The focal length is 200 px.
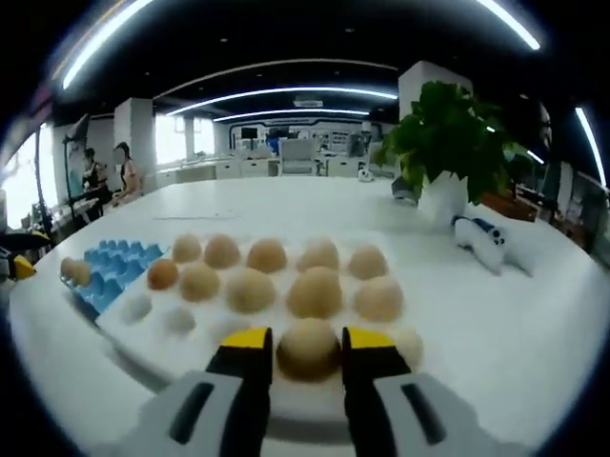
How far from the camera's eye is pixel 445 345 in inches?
5.04

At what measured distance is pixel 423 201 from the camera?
424 mm

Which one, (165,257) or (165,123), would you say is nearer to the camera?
(165,257)

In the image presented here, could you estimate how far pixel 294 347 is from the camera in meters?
0.100

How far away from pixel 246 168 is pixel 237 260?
2.523 metres

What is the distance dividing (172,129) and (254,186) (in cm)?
566.4

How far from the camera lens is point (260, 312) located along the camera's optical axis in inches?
5.47

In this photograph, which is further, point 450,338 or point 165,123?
point 165,123

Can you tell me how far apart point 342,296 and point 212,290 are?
107mm

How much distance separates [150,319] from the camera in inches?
4.70

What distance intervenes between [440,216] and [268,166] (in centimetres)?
236.3

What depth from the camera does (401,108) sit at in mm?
2753

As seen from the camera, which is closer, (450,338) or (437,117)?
(450,338)

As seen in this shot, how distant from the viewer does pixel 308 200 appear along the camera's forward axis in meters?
0.542

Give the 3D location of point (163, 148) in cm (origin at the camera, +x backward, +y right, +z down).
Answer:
(-394.5, -385.4, -234.5)

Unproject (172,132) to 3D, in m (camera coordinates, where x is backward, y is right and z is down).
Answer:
(-4.107, -3.801, -2.887)

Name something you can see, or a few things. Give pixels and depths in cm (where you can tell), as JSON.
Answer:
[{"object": "potted plant", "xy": [448, 144], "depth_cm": 27.4}, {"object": "white tray", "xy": [192, 348], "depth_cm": 10.5}, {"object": "front-row egg", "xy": [307, 348], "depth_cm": 9.8}, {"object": "blue tray", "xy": [106, 268]}]

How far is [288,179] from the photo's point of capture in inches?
34.12
